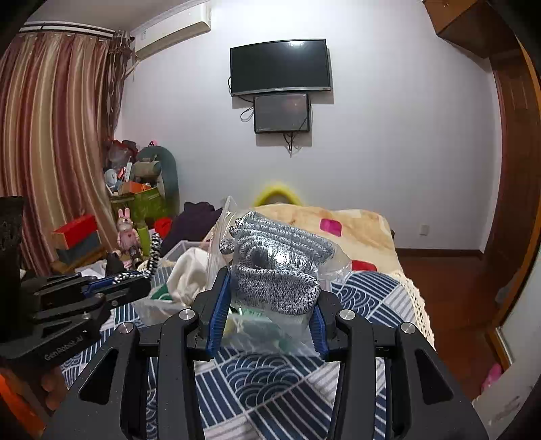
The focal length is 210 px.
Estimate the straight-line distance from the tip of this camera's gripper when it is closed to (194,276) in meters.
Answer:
0.136

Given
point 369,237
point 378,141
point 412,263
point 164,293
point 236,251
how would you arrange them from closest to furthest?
point 236,251 < point 164,293 < point 369,237 < point 378,141 < point 412,263

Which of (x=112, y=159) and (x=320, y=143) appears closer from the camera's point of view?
(x=320, y=143)

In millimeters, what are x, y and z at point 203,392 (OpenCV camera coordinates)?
(-67, 184, 168)

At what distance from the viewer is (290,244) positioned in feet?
0.384

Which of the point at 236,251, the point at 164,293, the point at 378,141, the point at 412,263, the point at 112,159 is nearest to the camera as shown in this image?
the point at 236,251

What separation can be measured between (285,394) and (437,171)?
5.933ft

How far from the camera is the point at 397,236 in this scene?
1.491m

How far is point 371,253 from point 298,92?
1180mm

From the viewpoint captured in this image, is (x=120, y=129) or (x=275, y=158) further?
(x=120, y=129)

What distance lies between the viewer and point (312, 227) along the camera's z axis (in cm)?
74.7

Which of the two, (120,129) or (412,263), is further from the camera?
(120,129)

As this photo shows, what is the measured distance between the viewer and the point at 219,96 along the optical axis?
140.5 cm

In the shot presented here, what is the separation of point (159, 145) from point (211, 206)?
110.8cm

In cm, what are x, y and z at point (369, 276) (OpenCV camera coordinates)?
(16.9, 8.2, 30.1)

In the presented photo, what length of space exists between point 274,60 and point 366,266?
145.1 centimetres

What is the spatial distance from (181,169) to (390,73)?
1.914 metres

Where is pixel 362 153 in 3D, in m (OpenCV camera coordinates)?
(0.705, -0.517, 1.333)

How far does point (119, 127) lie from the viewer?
1.655 metres

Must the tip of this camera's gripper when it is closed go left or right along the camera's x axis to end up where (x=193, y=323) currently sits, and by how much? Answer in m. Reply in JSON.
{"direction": "left", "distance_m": 0.030}

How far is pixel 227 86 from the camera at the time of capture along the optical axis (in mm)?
1361

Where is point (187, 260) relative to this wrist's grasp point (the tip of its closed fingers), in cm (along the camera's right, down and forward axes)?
(-9.6, 0.7, 11.4)

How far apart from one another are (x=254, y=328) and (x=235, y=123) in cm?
156.9

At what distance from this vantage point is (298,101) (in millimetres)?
1241

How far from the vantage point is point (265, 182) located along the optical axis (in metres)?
1.596

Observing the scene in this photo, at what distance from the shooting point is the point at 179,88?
1.433 meters

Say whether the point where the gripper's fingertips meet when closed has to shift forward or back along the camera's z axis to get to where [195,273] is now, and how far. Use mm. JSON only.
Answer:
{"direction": "forward", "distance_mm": 105}
